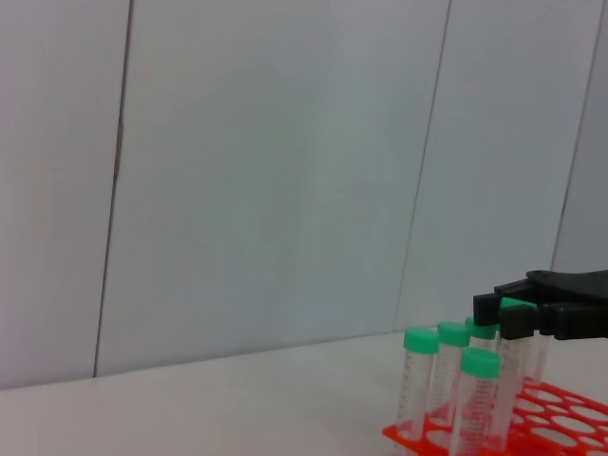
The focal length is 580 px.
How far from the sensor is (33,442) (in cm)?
38.3

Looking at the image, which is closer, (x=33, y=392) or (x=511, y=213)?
(x=33, y=392)

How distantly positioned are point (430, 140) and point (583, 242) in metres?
0.40

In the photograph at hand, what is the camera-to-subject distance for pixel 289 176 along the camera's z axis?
58.3cm

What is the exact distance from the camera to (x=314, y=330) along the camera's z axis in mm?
653

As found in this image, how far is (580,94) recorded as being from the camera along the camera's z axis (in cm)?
89.0

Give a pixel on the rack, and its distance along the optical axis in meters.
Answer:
(560,418), 0.442 meters

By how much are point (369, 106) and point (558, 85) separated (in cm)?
37.7

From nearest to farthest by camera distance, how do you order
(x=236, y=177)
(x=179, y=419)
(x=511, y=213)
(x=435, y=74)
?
(x=179, y=419) < (x=236, y=177) < (x=435, y=74) < (x=511, y=213)

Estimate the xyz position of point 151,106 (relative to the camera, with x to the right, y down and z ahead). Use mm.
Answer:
(-121, -102, 481)

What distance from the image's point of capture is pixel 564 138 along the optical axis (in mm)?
889

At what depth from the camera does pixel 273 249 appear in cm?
59.0

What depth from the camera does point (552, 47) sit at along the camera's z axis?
816 millimetres

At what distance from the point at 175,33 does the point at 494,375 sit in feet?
1.17

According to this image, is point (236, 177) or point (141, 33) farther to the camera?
point (236, 177)

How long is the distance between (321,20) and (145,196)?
0.798 ft

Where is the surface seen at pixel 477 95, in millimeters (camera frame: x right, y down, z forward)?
(227, -171, 736)

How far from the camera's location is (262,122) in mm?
550

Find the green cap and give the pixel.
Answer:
(517,302)
